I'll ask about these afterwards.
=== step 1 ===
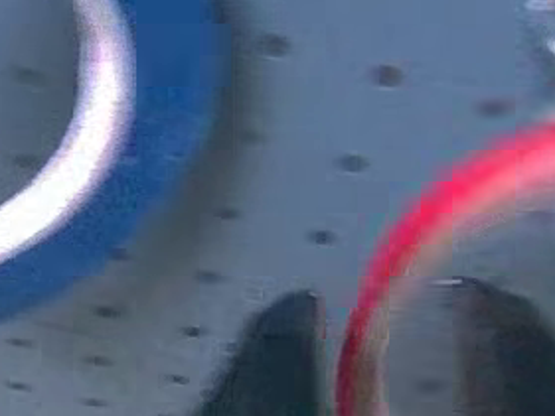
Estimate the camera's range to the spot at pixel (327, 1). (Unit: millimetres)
about 155 mm

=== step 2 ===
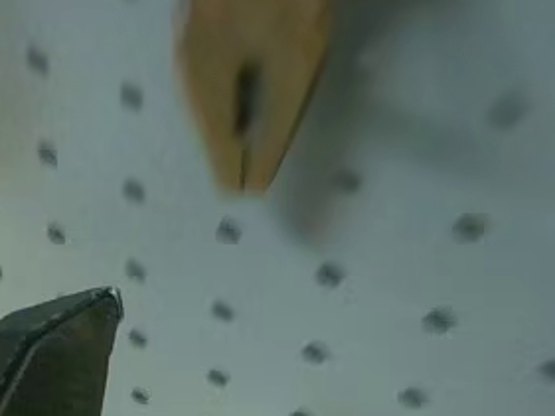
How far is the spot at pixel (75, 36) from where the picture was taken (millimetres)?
about 170 mm

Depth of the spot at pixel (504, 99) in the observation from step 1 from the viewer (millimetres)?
about 164 mm

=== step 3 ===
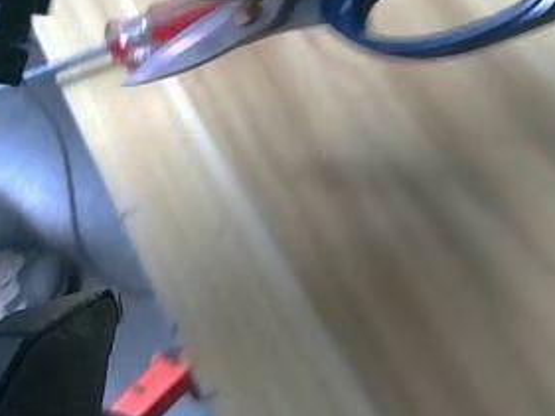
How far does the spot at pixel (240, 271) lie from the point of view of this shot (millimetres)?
about 304 mm

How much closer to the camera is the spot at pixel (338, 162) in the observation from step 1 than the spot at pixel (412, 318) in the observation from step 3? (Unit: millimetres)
94 mm

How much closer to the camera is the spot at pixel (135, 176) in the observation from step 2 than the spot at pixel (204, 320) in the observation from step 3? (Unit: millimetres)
114 mm

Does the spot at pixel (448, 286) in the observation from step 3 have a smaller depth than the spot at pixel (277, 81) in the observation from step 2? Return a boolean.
false

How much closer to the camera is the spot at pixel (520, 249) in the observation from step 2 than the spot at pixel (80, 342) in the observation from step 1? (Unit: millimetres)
89 mm

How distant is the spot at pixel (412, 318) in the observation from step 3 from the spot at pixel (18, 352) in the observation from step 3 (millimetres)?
about 211 mm

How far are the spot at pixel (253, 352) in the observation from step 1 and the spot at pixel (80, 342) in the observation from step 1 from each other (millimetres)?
about 164 mm

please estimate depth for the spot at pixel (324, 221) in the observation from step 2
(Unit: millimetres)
about 166 mm

